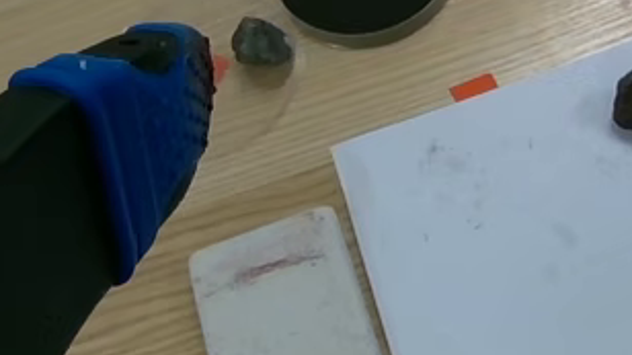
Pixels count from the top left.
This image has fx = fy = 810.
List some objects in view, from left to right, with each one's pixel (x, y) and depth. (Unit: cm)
1. blue plastic object: [148, 128]; 10.5 cm
2. dark gray rock: [255, 42]; 35.7 cm
3. orange tape strip: [485, 83]; 35.5 cm

